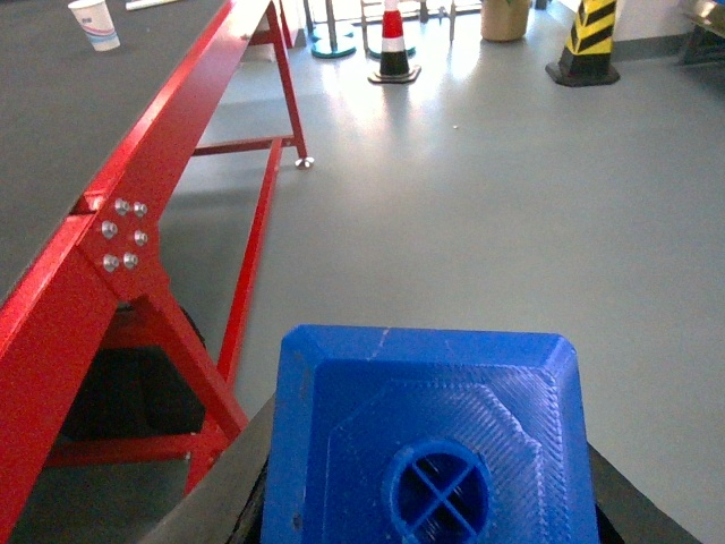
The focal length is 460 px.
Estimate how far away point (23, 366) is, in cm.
39.9
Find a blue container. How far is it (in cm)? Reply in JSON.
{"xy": [416, 436], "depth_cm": 6.2}
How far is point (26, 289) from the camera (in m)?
0.436
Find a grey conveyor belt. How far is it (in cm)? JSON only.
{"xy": [76, 118], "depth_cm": 72.6}
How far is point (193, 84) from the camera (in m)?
0.854
